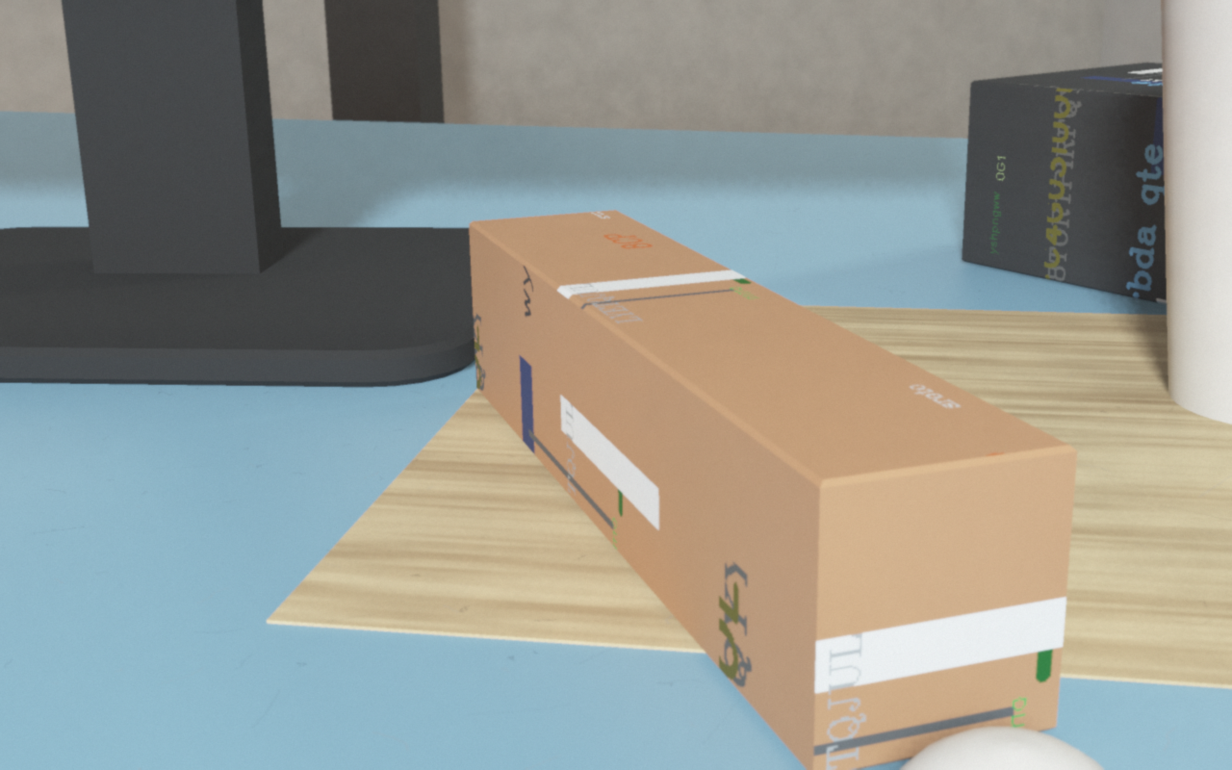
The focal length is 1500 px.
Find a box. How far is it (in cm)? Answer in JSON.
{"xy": [784, 486], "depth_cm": 20.6}
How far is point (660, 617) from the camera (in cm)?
25.8
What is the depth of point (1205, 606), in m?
0.258
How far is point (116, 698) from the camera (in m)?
0.235
